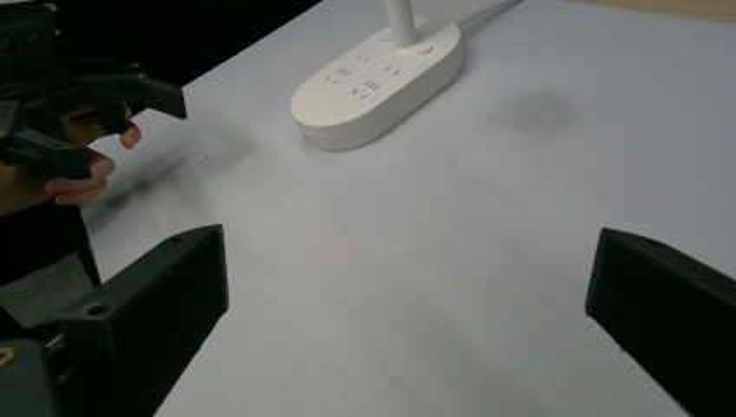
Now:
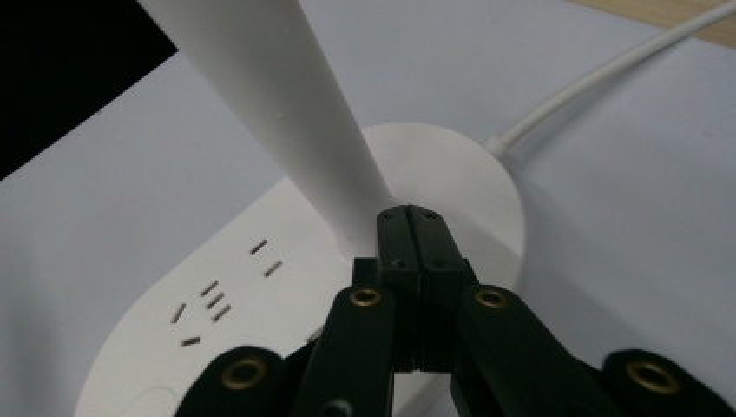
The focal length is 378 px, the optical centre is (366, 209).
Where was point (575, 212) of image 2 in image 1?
[484, 47]
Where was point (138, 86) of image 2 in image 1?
[258, 41]
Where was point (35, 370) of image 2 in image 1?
[238, 135]
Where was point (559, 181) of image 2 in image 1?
[479, 40]
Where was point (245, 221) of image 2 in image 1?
[351, 52]
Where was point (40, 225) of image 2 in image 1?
[216, 97]
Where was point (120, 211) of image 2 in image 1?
[266, 83]
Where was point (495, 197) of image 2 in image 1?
[451, 28]
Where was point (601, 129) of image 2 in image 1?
[496, 24]
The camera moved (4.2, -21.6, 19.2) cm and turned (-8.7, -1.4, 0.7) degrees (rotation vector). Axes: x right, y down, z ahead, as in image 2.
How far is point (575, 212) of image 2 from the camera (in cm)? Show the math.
Match in image 1: (484, 47)
Lens distortion: small
Without the rotation = (484, 47) rotated by (8.7, 1.4, -0.7) degrees = (502, -30)
Parallax in y = -30 - 212 = -242 px
Pixels from centre = -30 - 209 = -239 px
Depth = (focal length × move down - pixels from centre × move ahead) / parallax = (378 × (-21.6) - (-239) × 19.2) / (-242) = (-8164.8 - (-4588.8)) / (-242) = -3576 / (-242) = 14.8 cm
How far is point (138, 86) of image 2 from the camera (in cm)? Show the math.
Match in image 1: (258, 41)
Lens distortion: small
Without the rotation = (258, 41) rotated by (8.7, 1.4, -0.7) degrees = (257, -30)
Parallax in x = 257 - 138 = 119 px
Pixels from centre = 257 - 366 = -109 px
Depth = (focal length × move right - pixels from centre × move ahead) / parallax = (378 × 4.2 - (-109) × 19.2) / 119 = (1587.6 - (-2092.8)) / 119 = 3680.4 / 119 = 30.9 cm
